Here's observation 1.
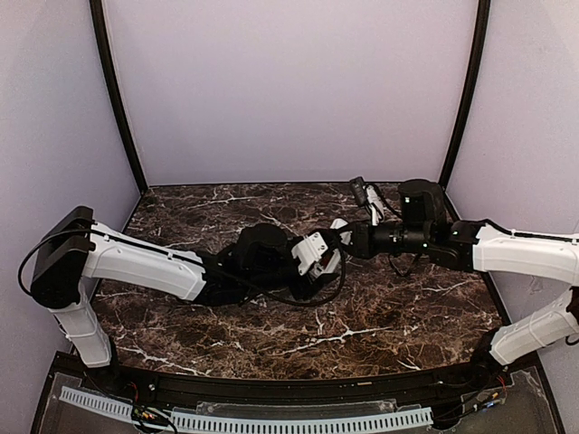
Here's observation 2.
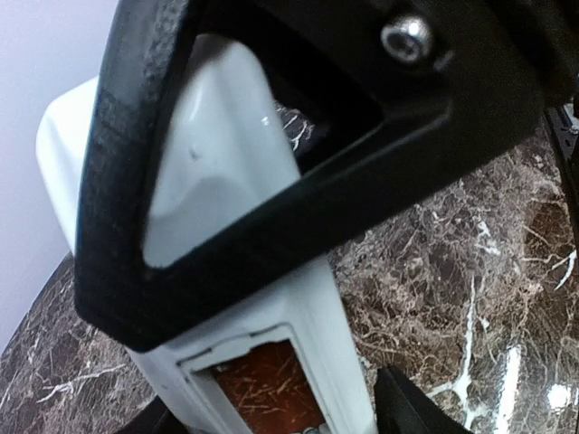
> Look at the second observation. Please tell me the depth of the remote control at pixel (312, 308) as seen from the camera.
roughly 5.8 cm
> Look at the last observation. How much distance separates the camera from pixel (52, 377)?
roughly 29.0 cm
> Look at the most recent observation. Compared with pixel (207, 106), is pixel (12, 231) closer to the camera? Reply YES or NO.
NO
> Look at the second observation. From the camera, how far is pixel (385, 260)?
roughly 28.6 cm
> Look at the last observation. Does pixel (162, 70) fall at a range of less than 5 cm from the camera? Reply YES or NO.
YES
